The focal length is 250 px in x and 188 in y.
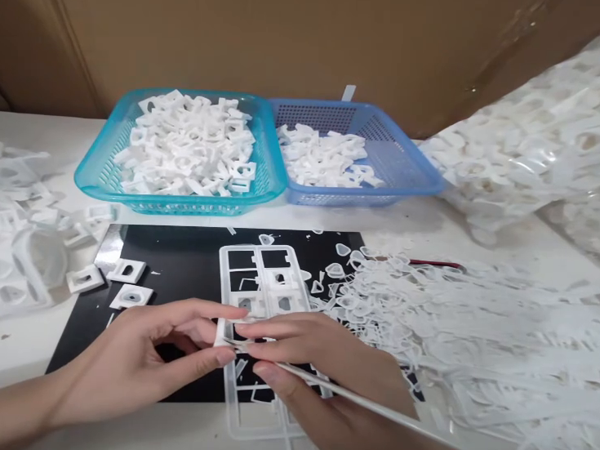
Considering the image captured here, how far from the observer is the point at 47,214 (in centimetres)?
21.8

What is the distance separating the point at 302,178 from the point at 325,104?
0.695 feet

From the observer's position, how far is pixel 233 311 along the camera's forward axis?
17.2 centimetres

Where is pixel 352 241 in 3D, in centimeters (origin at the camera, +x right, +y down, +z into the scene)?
(5.8, 2.7, 32.4)

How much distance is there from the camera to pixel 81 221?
0.772 feet

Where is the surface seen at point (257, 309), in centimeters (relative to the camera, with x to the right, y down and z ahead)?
(-3.9, 10.3, 22.7)

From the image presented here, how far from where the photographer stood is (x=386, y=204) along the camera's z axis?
38.3 centimetres

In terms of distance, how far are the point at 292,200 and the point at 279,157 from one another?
7.3 centimetres

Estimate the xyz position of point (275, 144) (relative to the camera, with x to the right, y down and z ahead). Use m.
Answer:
(-0.032, -0.129, 0.318)

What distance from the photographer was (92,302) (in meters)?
0.19

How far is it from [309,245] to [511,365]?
0.675ft

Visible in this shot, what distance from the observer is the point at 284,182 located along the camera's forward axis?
0.27 meters

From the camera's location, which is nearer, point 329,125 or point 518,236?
point 518,236

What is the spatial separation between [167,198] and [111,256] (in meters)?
0.10

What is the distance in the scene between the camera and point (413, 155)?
0.39 metres

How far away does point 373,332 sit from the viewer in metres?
0.25

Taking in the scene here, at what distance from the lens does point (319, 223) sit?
0.33 meters

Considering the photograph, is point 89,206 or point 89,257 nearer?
point 89,257

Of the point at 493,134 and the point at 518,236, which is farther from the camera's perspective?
the point at 518,236

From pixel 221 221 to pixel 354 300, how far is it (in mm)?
179

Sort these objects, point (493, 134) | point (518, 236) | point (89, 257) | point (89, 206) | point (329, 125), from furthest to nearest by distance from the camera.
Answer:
point (329, 125) > point (518, 236) > point (493, 134) > point (89, 206) > point (89, 257)

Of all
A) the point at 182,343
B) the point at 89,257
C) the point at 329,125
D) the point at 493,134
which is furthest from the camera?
the point at 329,125

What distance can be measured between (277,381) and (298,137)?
414mm
